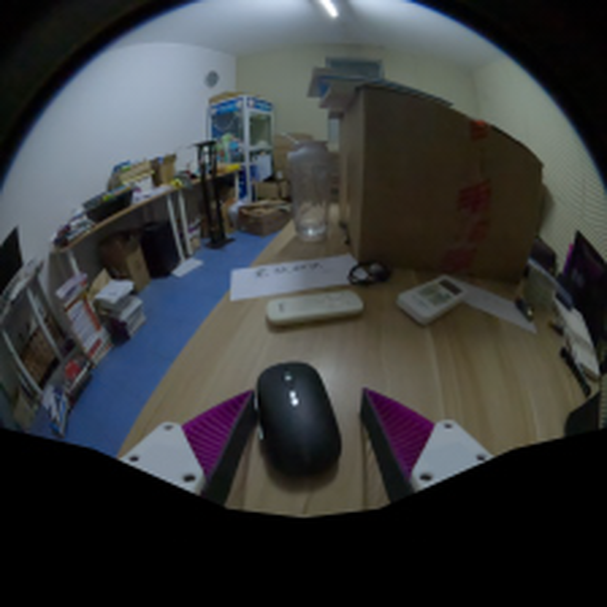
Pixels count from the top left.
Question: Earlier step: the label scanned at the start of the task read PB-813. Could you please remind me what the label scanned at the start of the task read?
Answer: The scanned label read PB-813.

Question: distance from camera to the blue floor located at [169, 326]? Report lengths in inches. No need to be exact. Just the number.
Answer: 53

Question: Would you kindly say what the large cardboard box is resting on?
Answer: The large cardboard box is on the wooden table.

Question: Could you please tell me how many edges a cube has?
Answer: Twelve edges

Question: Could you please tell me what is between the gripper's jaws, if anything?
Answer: A black computer mouse

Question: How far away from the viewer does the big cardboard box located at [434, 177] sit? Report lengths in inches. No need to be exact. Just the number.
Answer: 11

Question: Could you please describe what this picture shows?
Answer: It shows a cluttered room seen from a gripper over a wooden table, with a black computer mouse between its jaws and a large cardboard box, a clear bottle, papers and small white devices further back.

